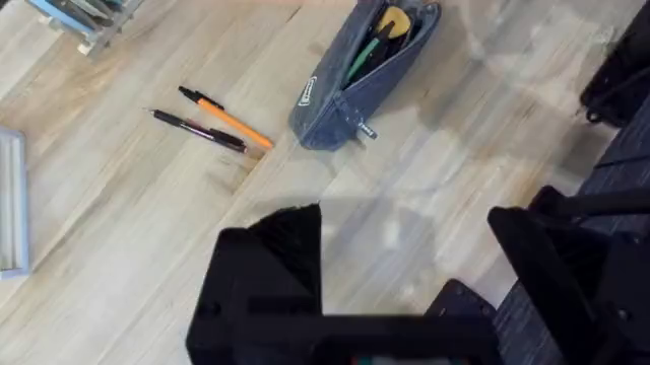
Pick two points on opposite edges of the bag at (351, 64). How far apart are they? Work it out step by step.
Real size ≈ 9.1 cm
Opposite edges: (326, 51), (393, 87)
Apparent size = √((393 − 326)² + (87 − 51)²) = 76 px
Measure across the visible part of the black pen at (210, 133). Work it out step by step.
Real size ≈ 14.0 cm
Opposite edges: (149, 109), (246, 148)
Apparent size = √((246 − 149)² + (148 − 109)²) = 105 px
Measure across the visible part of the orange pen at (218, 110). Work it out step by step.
Real size ≈ 14.6 cm
Opposite edges: (179, 86), (272, 145)
Apparent size = √((272 − 179)² + (145 − 86)²) = 110 px
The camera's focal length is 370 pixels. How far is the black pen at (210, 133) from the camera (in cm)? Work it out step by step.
Distance from the camera = focal length × real size ÷ apparent size = 370 × 14.0 ÷ 105 = 49.3 cm
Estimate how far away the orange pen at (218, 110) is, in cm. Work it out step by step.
Distance from the camera = focal length × real size ÷ apparent size = 370 × 14.6 ÷ 110 = 49.1 cm
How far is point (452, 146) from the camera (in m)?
0.492
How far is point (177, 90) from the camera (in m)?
0.492
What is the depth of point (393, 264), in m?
0.474
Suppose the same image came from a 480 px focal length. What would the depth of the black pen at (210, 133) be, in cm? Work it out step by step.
Distance from the camera = focal length × real size ÷ apparent size = 480 × 14.0 ÷ 105 = 64.0 cm
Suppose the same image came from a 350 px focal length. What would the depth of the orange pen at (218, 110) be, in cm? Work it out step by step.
Distance from the camera = focal length × real size ÷ apparent size = 350 × 14.6 ÷ 110 = 46.5 cm
